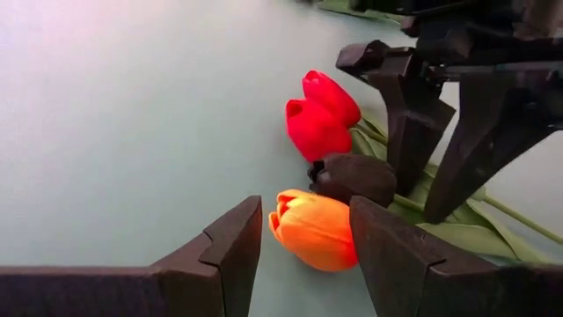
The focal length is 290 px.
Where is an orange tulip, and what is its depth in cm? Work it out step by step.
Pixel: (310, 220)
Opposite edges: (307, 262), (324, 197)
Span in pixels = sqrt((324 - 307)^2 + (262 - 197)^2) = 67 px
Physical span: about 2.9 cm
Distance from the camera = focal length * physical span / span in pixels = 290 * 2.9 / 67 = 12.6 cm
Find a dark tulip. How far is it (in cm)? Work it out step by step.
Pixel: (348, 175)
Opposite edges: (308, 176), (396, 182)
Span in pixels = sqrt((396 - 308)^2 + (182 - 176)^2) = 88 px
Physical span: about 4.6 cm
Distance from the camera = focal length * physical span / span in pixels = 290 * 4.6 / 88 = 15.2 cm
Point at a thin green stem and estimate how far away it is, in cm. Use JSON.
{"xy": [507, 210], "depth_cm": 20.0}
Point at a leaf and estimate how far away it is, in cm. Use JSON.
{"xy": [471, 238], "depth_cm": 16.9}
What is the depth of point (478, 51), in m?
0.130
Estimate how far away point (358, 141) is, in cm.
19.4
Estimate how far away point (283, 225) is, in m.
0.117
